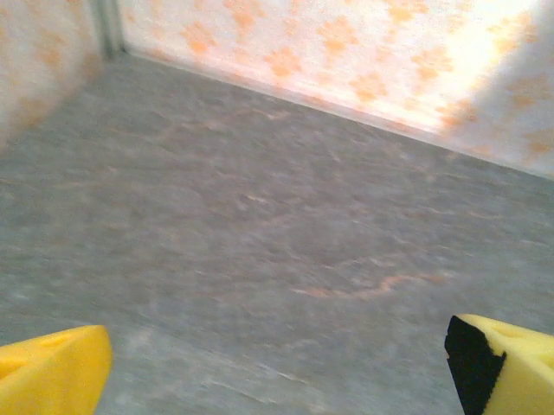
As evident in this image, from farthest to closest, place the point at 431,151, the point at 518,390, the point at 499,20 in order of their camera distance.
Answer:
the point at 431,151 → the point at 499,20 → the point at 518,390

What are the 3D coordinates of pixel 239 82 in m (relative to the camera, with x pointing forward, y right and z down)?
(0.551, -0.054, -0.204)

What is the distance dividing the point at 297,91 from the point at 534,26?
322mm

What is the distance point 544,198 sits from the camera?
1.617 feet

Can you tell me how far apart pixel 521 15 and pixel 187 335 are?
53.4 cm

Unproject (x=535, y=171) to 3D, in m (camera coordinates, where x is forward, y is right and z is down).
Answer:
(0.537, 0.418, -0.059)

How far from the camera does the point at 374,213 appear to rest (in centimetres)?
41.7

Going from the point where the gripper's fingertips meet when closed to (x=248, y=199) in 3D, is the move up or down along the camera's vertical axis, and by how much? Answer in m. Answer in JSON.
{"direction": "up", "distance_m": 0.045}

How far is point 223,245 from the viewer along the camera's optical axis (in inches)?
13.82

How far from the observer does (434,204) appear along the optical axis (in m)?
0.445

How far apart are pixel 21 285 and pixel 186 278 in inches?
5.50

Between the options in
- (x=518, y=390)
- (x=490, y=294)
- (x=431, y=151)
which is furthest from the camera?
(x=431, y=151)

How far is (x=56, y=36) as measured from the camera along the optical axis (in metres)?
0.470

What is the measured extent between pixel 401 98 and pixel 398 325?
361mm

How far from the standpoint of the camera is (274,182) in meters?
0.421

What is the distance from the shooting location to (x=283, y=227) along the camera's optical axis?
1.243 ft

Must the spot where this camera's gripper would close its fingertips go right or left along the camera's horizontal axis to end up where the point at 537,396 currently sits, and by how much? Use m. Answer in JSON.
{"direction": "right", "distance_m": 0.048}

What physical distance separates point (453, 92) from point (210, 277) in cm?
44.7

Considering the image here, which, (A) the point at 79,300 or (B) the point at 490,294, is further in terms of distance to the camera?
(B) the point at 490,294

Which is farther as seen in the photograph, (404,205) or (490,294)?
(404,205)

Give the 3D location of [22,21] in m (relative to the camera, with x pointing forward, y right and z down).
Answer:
(0.413, -0.307, -0.229)

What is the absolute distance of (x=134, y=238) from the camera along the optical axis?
0.339 meters

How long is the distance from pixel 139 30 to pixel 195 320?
492mm

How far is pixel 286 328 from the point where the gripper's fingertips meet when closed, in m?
0.227

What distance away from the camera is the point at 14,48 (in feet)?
1.358

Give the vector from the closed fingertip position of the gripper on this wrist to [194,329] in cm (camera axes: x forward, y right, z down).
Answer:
(20.0, -6.9, 7.0)
